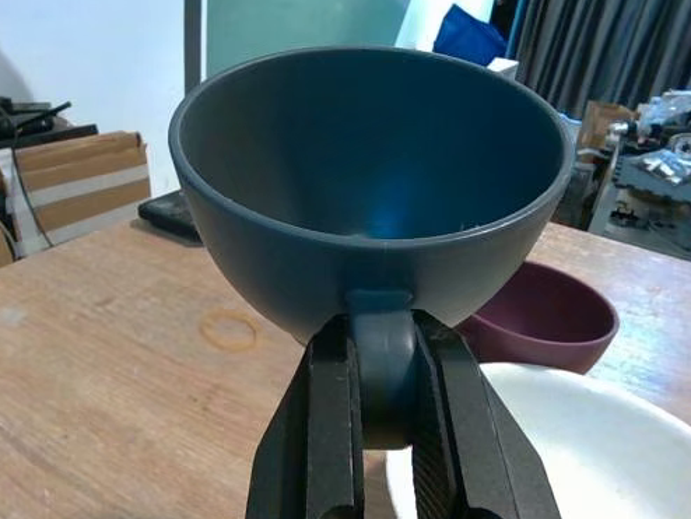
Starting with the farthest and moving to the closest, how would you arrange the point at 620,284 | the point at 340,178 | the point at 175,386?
1. the point at 620,284
2. the point at 175,386
3. the point at 340,178

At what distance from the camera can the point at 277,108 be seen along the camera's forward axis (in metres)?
0.16

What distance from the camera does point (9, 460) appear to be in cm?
24.0

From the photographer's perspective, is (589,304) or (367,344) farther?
(589,304)

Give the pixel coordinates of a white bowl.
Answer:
[564,488]

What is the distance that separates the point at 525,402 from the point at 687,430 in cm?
7.0

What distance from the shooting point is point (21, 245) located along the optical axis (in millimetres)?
771

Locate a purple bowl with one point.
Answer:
[546, 318]

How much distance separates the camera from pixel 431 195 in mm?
174

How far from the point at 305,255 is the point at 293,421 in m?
0.03

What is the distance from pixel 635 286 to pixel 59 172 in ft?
2.48

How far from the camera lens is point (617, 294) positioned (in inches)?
18.94

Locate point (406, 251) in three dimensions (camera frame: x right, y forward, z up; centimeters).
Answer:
(1.0, 9.8, 0.2)

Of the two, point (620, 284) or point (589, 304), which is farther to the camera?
point (620, 284)

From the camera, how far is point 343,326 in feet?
0.32

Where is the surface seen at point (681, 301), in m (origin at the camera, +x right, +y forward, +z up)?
(0.277, 0.483, -0.035)

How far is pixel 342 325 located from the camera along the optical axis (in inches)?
3.81

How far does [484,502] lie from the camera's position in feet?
0.22

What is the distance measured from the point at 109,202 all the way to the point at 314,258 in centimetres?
86.2
